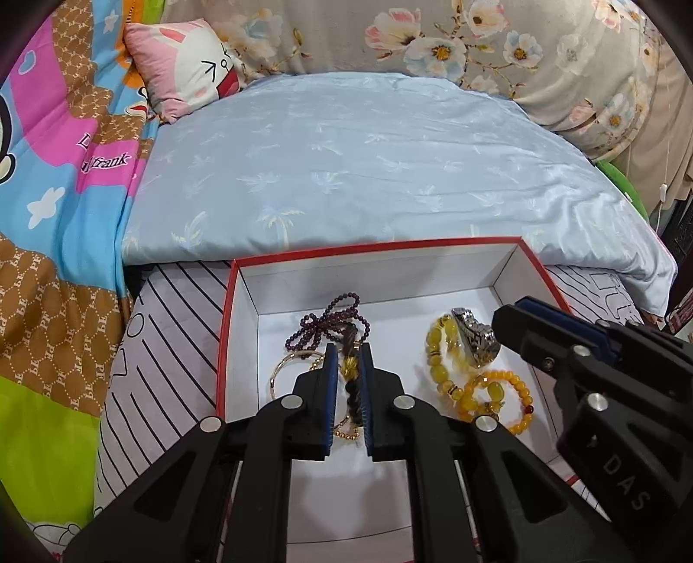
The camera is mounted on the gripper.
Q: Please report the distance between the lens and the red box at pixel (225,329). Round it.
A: About 13cm.
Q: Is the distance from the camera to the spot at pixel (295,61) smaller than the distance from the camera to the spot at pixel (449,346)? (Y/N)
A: N.
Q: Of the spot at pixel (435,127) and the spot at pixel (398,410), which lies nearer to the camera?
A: The spot at pixel (398,410).
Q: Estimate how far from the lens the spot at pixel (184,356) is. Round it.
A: About 18cm.
